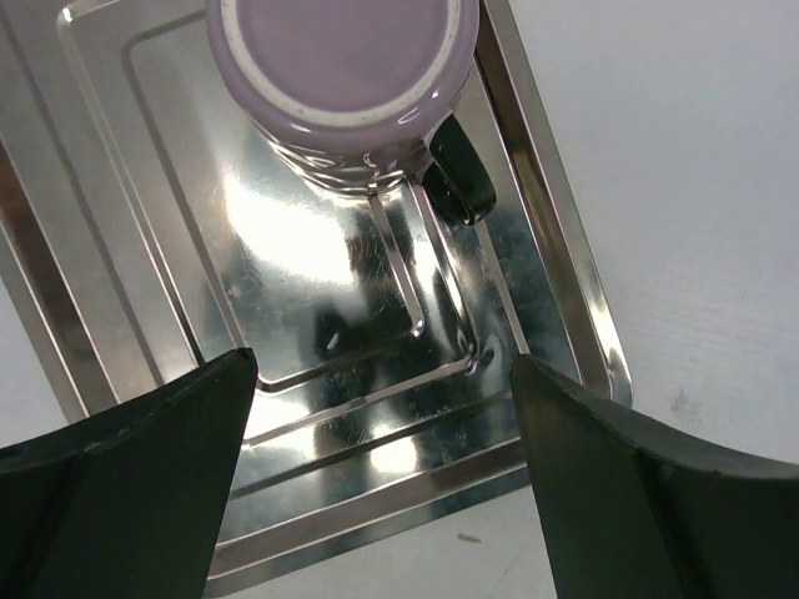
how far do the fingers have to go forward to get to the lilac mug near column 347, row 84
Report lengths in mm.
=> Around 62 millimetres forward.
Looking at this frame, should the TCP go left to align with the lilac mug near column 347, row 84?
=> Yes.
